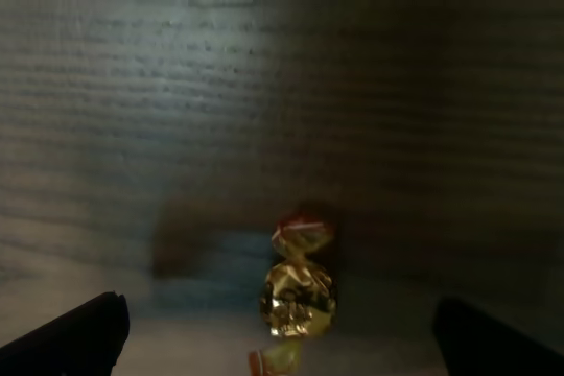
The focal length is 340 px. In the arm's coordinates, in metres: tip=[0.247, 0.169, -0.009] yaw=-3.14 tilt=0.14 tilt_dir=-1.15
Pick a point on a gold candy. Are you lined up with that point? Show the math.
Gold candy: pixel (297, 298)
Going straight down, the gripper lands at: (285, 296)
Offset right in the picture ≈ 0.003 m
Offset up in the picture ≈ 0.001 m
Picture right, in the arm's axes = (cos(yaw), sin(yaw)) = (cos(-3.14), sin(-3.14)) = (-1.000, -0.002)
Picture up, in the arm's axes = (-sin(yaw), cos(yaw)) = (0.002, -1.000)
Move = offset right × picture right + offset up × picture up = 0.003 × (-1.000, -0.002) + 0.001 × (0.002, -1.000) = (-0.003, -0.001) m
New position = tip + move = (0.247, 0.169) + (-0.003, -0.001) = (0.244, 0.168) m
Length of the move = √((-0.003)² + (-0.001)²) = 0.003 m
Lined up (within 0.02 m)? 0.003 < 0.02, so yes
